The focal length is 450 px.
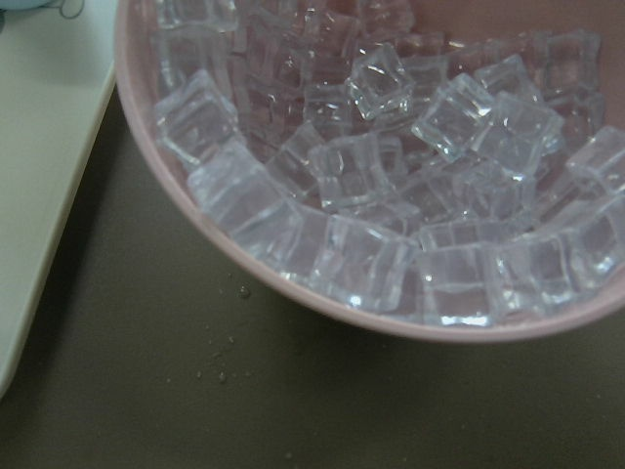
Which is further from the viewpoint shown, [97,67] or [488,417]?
[97,67]

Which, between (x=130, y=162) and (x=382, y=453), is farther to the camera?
(x=130, y=162)

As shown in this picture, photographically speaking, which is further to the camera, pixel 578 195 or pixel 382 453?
pixel 382 453

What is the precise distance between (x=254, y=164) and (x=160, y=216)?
0.105m

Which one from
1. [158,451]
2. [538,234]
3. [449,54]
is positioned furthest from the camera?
[449,54]

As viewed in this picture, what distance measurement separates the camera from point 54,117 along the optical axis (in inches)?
8.87

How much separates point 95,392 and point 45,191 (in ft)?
0.313

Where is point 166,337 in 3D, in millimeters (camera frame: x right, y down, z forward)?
(-63, 44, 197)

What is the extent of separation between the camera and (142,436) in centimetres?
18.3

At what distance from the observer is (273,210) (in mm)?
121

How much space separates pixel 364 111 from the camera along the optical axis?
20.2cm

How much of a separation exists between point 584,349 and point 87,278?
232mm

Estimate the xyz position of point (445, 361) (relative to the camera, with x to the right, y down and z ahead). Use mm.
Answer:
(60, 56, 206)

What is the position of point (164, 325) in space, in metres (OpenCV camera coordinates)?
(-0.065, 0.039, 0.198)

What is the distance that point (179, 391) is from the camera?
19.0cm

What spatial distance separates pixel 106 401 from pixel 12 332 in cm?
4.9

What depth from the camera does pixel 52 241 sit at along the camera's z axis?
0.667 feet

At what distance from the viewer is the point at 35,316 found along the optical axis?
0.194 metres

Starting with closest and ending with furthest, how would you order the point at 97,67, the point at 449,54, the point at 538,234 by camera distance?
the point at 538,234 < the point at 449,54 < the point at 97,67

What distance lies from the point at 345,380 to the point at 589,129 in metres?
0.141

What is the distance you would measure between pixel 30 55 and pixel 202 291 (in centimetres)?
16.0

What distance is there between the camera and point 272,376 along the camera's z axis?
196 mm

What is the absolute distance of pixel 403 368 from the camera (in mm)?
202
